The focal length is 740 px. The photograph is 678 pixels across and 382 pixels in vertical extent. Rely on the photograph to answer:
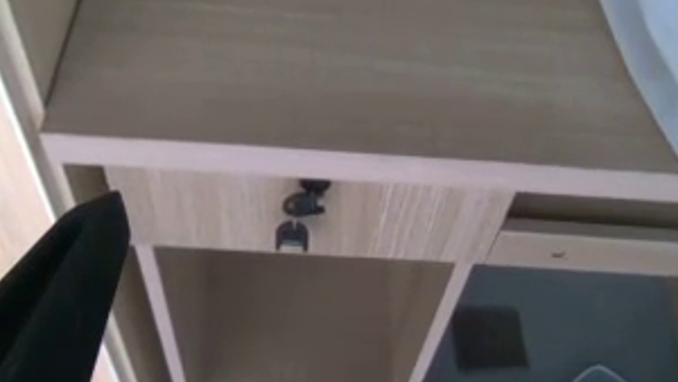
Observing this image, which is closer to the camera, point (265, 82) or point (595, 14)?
point (265, 82)

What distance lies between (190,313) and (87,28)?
432 millimetres

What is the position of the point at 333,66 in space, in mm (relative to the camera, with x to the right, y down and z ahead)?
(-4, -83, 515)

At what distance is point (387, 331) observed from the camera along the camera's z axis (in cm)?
103.6

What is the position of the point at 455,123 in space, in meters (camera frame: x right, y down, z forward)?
(0.076, -0.043, 0.492)

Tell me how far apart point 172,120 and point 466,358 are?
0.78 m

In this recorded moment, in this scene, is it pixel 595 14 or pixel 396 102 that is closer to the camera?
pixel 396 102

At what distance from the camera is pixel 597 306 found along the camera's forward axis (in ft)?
3.90

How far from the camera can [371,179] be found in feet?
1.58

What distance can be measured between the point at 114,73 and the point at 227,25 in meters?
0.09

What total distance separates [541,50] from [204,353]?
64.2cm

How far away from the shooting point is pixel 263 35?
0.53 metres

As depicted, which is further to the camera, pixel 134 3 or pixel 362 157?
pixel 134 3

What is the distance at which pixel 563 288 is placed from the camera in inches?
47.51

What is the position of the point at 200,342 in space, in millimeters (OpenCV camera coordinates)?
(-178, 196, 952)

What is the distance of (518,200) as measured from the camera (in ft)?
1.78

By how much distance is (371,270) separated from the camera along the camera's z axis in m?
1.10

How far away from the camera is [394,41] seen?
53.5 cm

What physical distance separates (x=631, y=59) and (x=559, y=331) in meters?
0.73

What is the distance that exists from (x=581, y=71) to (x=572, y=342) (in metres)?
0.72

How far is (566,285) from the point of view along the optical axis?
3.970 ft
